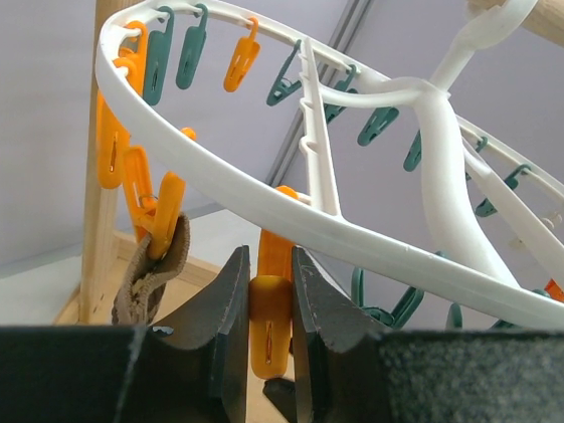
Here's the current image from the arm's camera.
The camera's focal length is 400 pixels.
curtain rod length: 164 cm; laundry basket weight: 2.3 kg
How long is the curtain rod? 164 cm
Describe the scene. A white plastic drying hanger with a curved rim fills much of the view, with orange and teal clips hanging from it. A dark two-fingered gripper reaches in from below around an orange clip, and a grayish-brown piece of fabric hangs from another clip on the left. Light wooden bars and a plain pale wall are behind it.
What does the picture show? A dark gripper is at an orange clothespin on a white plastic hanger with many orange and teal clothespins.
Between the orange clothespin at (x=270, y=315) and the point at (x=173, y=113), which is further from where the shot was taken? The point at (x=173, y=113) is further away.
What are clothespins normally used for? Holding laundry up to dry.
